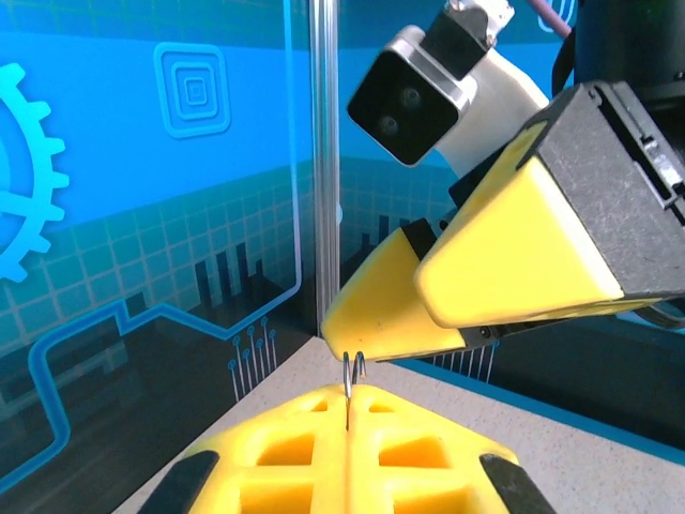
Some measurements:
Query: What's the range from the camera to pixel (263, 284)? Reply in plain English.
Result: Roughly 76.2 centimetres.
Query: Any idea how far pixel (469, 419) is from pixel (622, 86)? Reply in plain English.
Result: About 70.6 centimetres.
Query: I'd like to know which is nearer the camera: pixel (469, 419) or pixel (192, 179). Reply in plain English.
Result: Closer: pixel (192, 179)
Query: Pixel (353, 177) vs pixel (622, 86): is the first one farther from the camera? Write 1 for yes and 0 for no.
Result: 1
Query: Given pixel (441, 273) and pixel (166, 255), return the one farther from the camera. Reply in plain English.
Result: The farther one is pixel (166, 255).
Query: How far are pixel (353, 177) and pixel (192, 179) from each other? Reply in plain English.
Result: Roughly 33.1 centimetres.
